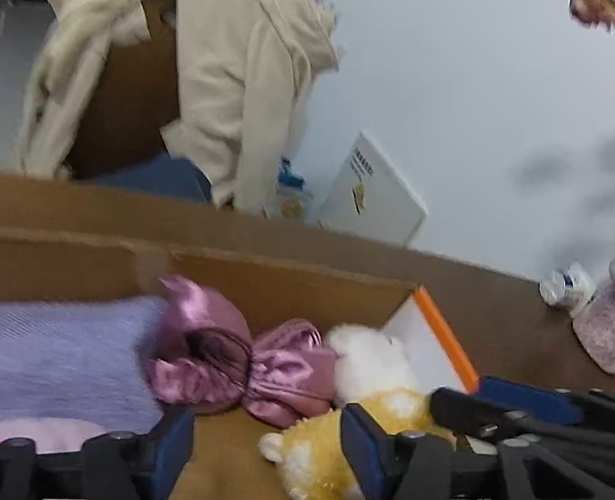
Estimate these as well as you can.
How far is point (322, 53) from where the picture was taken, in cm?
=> About 84.8 centimeters
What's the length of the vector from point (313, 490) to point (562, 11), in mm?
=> About 981 millimeters
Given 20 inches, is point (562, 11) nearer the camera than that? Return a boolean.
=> False
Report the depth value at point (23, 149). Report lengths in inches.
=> About 31.2 inches
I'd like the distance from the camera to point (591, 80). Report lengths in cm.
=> About 70.9 centimeters
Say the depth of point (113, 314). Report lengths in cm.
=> About 22.5 centimeters
